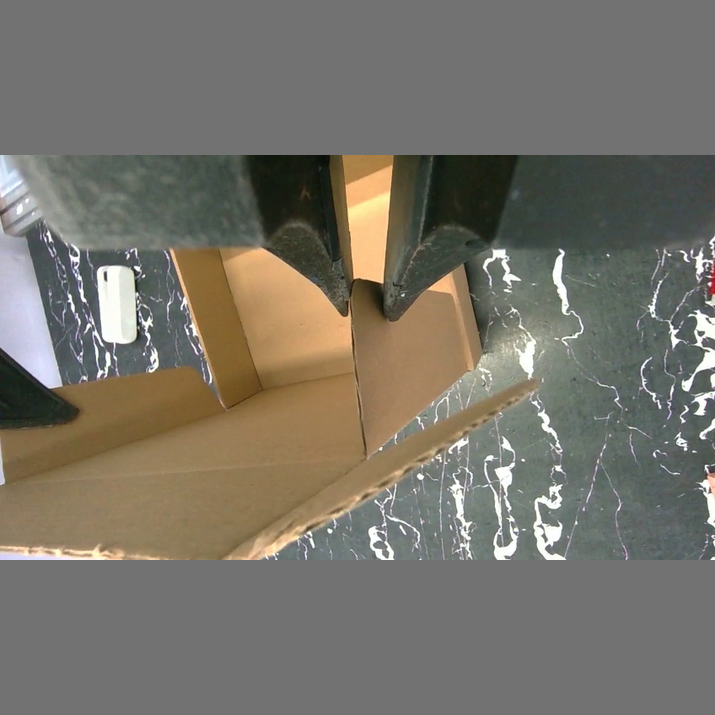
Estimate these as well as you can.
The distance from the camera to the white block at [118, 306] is 489 mm.
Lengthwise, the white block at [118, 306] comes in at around 105 mm.
